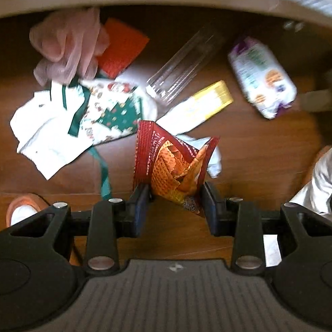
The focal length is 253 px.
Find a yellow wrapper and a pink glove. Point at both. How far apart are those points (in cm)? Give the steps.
Yellow wrapper: at (205, 103), depth ≈ 43.1 cm
Pink glove: at (70, 45), depth ≈ 33.9 cm
Gap across the image ≈ 22.2 cm
Depth gap = 43.1 − 33.9 = 9.2 cm
Total distance = √(gap across the image² + depth gap²) = √(22.2² + 9.2²) = 24.0 cm
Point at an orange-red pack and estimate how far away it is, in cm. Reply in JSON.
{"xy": [121, 45], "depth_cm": 42.3}
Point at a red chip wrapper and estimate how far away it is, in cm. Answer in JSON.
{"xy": [175, 163], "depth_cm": 13.8}
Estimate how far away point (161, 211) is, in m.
0.461
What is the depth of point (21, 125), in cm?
40.3
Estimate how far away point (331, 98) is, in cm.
45.0
